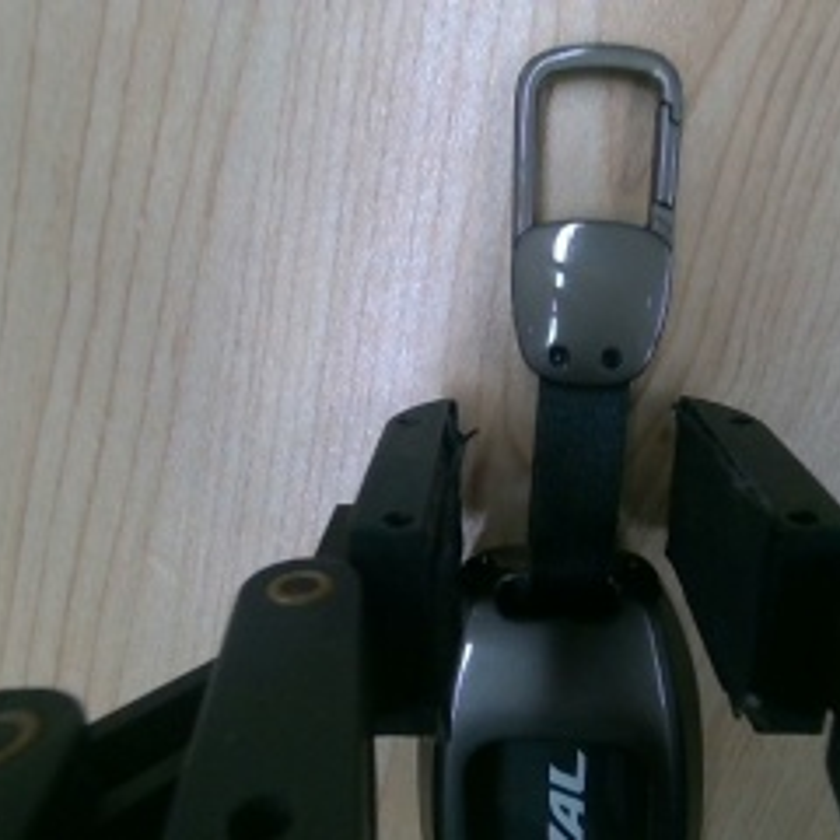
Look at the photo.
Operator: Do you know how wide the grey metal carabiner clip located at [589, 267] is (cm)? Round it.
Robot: 2
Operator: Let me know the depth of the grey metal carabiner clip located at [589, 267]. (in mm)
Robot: 84
